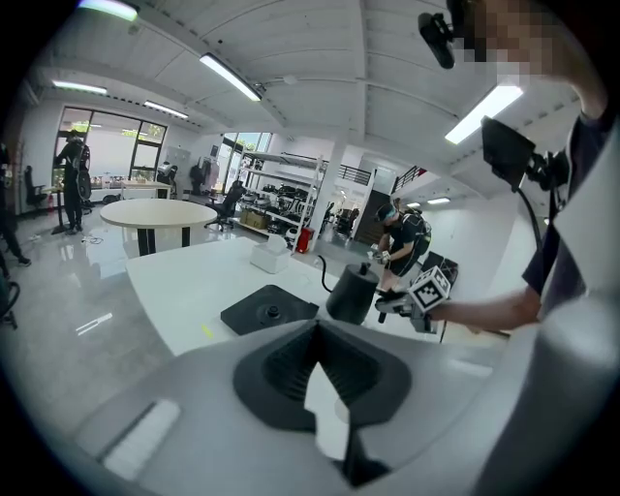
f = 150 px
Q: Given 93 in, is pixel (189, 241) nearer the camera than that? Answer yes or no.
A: yes
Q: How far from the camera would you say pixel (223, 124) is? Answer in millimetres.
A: 2990 mm
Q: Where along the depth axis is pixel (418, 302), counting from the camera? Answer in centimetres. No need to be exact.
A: 28 cm
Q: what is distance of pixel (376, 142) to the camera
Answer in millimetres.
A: 2503 mm
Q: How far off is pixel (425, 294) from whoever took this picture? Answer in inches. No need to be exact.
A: 11 in
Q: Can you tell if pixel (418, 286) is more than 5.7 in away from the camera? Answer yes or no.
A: yes
